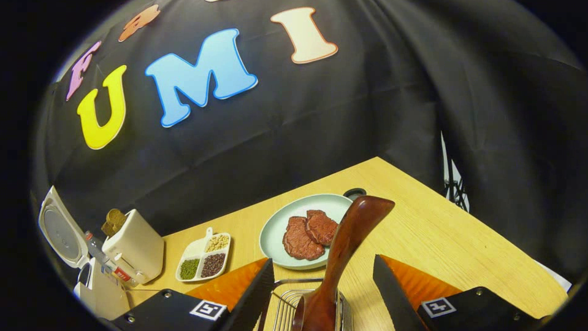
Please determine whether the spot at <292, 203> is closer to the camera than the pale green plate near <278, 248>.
No
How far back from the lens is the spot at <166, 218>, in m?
About 0.621 meters
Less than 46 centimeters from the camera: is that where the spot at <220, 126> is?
No
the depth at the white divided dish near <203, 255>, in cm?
About 37.1 centimeters
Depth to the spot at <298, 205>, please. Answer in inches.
About 16.6 inches
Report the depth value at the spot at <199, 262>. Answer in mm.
About 355 millimeters
